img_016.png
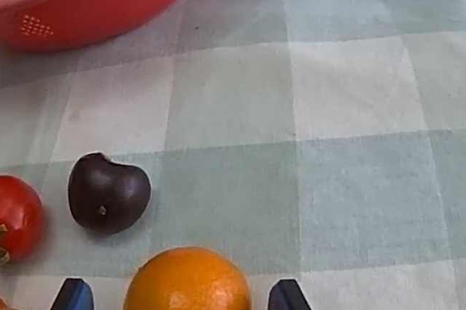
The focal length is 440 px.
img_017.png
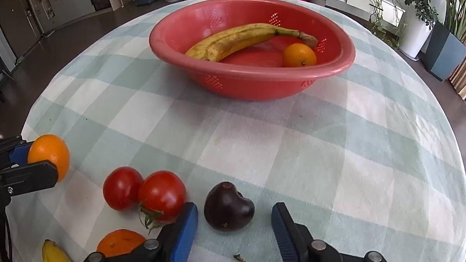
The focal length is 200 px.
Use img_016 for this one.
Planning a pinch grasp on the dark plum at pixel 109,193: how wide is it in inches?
1.2 inches
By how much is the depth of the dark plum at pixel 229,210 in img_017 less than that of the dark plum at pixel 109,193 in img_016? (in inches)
1.7 inches
